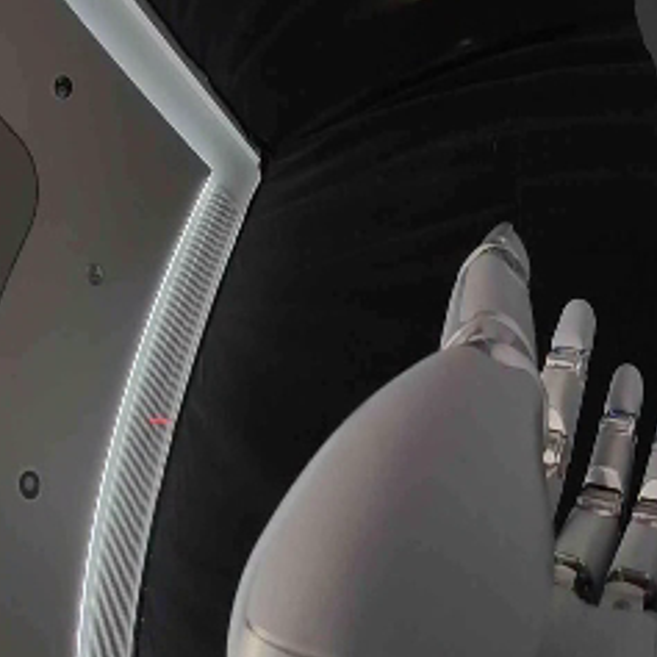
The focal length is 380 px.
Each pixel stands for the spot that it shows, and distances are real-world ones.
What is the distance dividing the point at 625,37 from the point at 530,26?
1.001ft

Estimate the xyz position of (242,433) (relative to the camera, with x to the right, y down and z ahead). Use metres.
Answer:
(-0.275, 0.254, 1.165)

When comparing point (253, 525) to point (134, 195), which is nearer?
point (253, 525)

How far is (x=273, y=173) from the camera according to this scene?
1738mm

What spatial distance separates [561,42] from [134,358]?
1.730 metres

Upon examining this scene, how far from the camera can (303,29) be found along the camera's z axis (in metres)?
1.269

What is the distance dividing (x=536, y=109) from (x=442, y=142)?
0.294 m

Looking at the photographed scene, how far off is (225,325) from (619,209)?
4.388 ft

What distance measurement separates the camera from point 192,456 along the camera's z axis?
1324mm

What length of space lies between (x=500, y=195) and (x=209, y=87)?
1.402 m

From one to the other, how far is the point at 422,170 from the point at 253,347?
2.338ft

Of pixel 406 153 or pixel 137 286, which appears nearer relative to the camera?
pixel 406 153

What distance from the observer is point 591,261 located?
0.609 meters

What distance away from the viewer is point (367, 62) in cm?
128.9

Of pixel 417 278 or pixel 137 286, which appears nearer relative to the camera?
pixel 417 278

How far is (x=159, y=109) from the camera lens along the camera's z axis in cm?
147.2

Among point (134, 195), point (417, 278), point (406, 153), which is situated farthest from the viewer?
point (134, 195)

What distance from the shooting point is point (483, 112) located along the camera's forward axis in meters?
0.982

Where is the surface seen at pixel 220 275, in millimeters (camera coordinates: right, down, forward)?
(-479, -183, 1657)

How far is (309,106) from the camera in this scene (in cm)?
154.8

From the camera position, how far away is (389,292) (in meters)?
0.953

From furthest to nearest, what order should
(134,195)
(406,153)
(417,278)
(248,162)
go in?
(248,162)
(134,195)
(406,153)
(417,278)

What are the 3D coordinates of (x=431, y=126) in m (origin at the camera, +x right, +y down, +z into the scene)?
(0.302, -0.529, 1.112)
